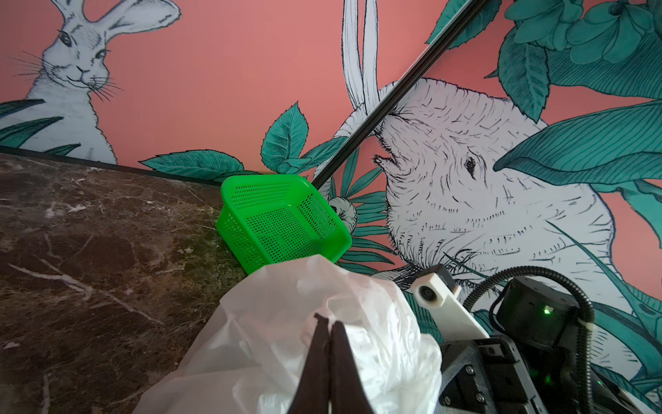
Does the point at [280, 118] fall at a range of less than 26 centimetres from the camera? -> Nope
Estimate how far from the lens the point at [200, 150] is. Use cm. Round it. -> Roughly 54 centimetres
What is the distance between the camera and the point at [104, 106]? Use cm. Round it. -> Roughly 38 centimetres
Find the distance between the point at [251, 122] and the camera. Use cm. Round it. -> Roughly 57 centimetres
